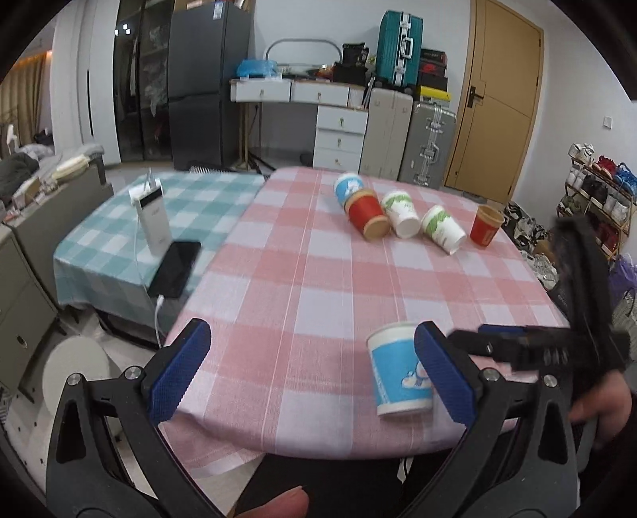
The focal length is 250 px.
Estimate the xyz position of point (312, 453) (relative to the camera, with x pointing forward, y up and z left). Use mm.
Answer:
(202, -217, 1)

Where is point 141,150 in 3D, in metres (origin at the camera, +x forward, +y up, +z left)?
(2.167, 1.207, 2.008)

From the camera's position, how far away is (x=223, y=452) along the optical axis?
0.206m

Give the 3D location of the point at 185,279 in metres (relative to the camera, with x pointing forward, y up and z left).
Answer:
(0.495, -0.058, 0.285)

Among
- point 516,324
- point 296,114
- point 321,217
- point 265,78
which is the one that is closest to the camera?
point 516,324

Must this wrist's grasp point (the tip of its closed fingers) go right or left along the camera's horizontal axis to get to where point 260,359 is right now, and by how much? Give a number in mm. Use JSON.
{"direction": "left", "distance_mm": 66}

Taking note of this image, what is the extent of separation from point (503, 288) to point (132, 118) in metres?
3.351

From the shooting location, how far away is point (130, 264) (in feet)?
1.730

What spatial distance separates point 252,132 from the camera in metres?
2.392

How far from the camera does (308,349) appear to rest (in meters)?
0.304

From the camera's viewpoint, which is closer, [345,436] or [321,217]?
[345,436]

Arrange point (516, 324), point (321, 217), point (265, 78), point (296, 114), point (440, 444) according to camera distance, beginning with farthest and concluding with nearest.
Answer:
point (296, 114) → point (265, 78) → point (321, 217) → point (516, 324) → point (440, 444)

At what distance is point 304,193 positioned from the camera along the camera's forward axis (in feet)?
2.165

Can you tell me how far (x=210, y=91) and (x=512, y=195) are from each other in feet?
12.295

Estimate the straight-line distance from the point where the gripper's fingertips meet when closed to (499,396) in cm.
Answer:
10.0

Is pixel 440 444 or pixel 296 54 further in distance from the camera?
pixel 296 54

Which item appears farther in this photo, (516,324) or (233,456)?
(516,324)

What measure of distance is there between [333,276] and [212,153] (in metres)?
2.038

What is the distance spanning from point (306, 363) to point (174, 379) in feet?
0.774

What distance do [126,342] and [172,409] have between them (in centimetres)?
119.5

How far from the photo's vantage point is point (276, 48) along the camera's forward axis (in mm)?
1782

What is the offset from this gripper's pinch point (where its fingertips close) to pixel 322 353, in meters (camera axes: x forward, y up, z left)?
(0.171, -0.094, -0.012)

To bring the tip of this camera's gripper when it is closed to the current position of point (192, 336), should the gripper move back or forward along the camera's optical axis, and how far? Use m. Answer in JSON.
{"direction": "back", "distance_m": 0.037}

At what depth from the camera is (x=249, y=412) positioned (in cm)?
22.7

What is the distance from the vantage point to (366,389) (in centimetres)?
26.3

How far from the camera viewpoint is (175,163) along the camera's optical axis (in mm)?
2074

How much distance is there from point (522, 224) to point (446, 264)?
241.9 cm
